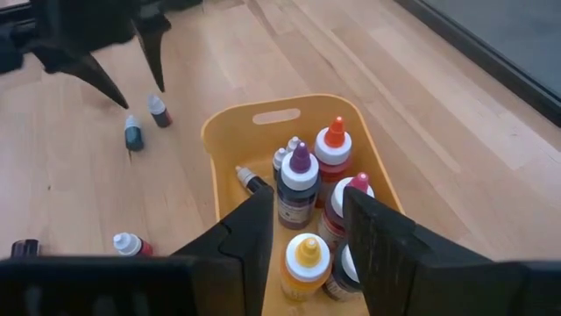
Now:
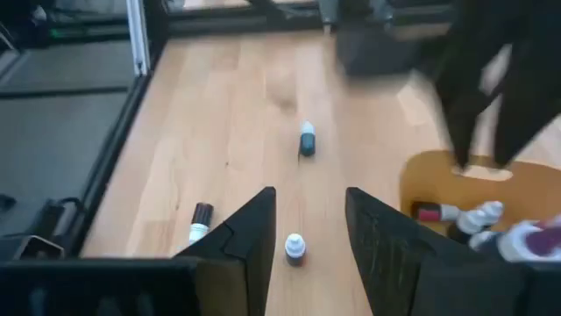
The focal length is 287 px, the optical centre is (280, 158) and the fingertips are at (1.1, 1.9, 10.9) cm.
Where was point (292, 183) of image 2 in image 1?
[127, 182]
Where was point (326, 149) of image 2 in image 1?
[156, 136]
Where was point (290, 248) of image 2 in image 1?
[118, 248]
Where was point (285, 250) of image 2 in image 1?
[118, 253]
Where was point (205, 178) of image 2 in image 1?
[23, 212]
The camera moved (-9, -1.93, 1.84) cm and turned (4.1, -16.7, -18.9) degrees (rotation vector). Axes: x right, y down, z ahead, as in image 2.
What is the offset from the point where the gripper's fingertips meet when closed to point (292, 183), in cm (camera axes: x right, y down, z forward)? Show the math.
Same point in image 1: (127, 182)
Lens distortion: small
Without the rotation = (127, 182) rotated by (-4.1, 16.7, 18.9) degrees = (218, 166)
Parallax in x = 218 − 292 = -74 px
Pixels from centre = 218 − 280 = -62 px
Depth = (focal length × move right − pixels from centre × move ahead) / parallax = (287 × (-9) − (-62) × 1.84) / (-74) = (-2583 − (-114.08)) / (-74) = -2468.92 / (-74) = 33.4 cm
Right of the camera = (x − centre x) × depth / focal length = (292 − 280) × 33.4 / 287 = 1.4 cm
Down from the camera = (y − centre y) × depth / focal length = (183 − 158) × 33.4 / 287 = 2.9 cm
From the fingertips = (right, down, depth) − fingertips = (1.4, 2.9, 33.4) − (1.1, 1.9, 10.9) = (0.3, 1.0, 22.5) cm
Would the fingertips close on that exact spot? no
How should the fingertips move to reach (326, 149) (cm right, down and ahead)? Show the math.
Same point in image 1: (156, 136)
Lens distortion: small
Without the rotation = (156, 136) rotated by (-4.1, 16.7, 18.9) degrees = (255, 134)
Parallax in x = 255 − 326 = -71 px
Pixels from centre = 255 − 280 = -25 px
Depth = (focal length × move right − pixels from centre × move ahead) / parallax = (287 × (-9) − (-25) × 1.84) / (-71) = (-2583 − (-46)) / (-71) = -2537 / (-71) = 35.7 cm
Right of the camera = (x − centre x) × depth / focal length = (326 − 280) × 35.7 / 287 = 5.7 cm
Down from the camera = (y − centre y) × depth / focal length = (149 − 158) × 35.7 / 287 = -1.1 cm
From the fingertips = (right, down, depth) − fingertips = (5.7, -1.1, 35.7) − (1.1, 1.9, 10.9) = (4.6, -3.0, 24.8) cm
Would the fingertips close on that exact spot? no
